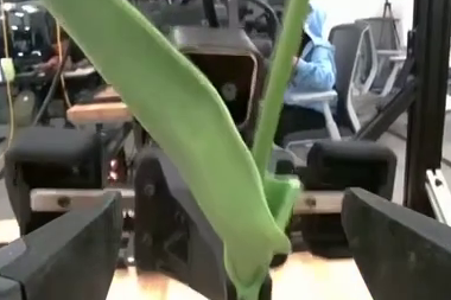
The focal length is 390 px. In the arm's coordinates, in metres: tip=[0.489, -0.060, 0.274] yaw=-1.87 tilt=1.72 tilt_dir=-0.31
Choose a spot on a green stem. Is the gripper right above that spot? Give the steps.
Green stem: pixel (297, 10)
Where the gripper would land: (242, 294)
Gap right in the image ≈ 0.012 m
Gap up in the image ≈ -0.029 m, ignoring height (the point only appears above the landing spot because of the viewpoint)
Image right, in the arm's axes = (cos(yaw), sin(yaw)) = (cos(-1.87), sin(-1.87)) = (-0.295, -0.956)
Image up, in the arm's axes = (-sin(yaw), cos(yaw)) = (0.956, -0.295)
Move = gap right × image right + gap up × image up = 0.012 × (-0.295, -0.956) + (-0.029) × (0.956, -0.295) = (-0.031, -0.003) m
New position = tip + move = (0.489, -0.060) + (-0.031, -0.003) = (0.458, -0.063) m
Distance to move = √((-0.031)² + (-0.003)²) = 0.031 m
Lined up (within 0.02 m)? 0.031 ≥ 0.02, so no
